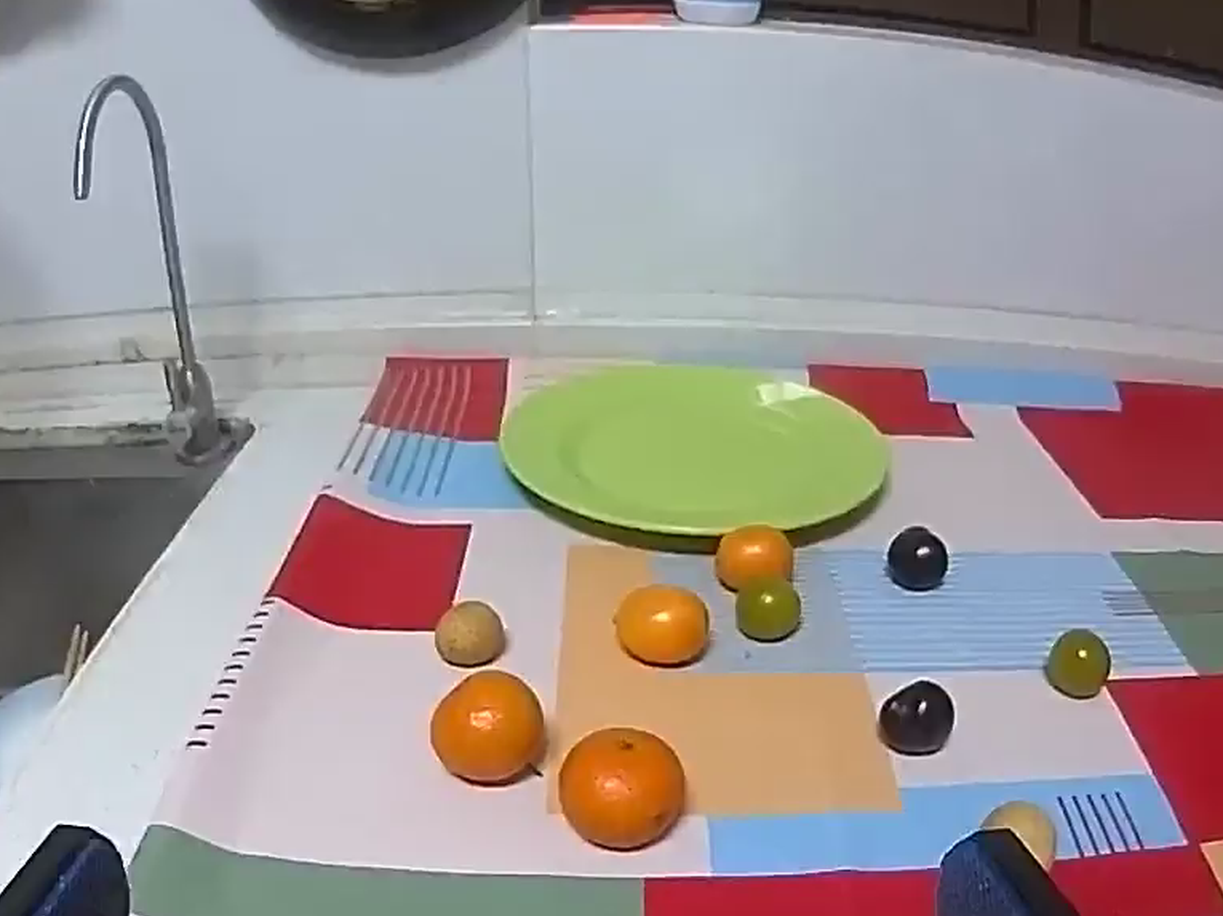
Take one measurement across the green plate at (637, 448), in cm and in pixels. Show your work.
Physical size: about 21.4 cm
Opposite edges: (501, 451), (886, 451)
Size in pixels = 886 - 501 = 385 px
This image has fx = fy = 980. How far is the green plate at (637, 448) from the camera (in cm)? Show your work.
Depth = focal length * physical size / size in pixels = 980 * 21.4 / 385 = 54.5 cm
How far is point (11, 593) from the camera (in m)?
0.658
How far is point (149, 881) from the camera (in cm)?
29.0
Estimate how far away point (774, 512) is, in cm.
48.0
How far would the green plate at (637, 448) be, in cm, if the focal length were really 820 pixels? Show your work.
Depth = focal length * physical size / size in pixels = 820 * 21.4 / 385 = 45.6 cm
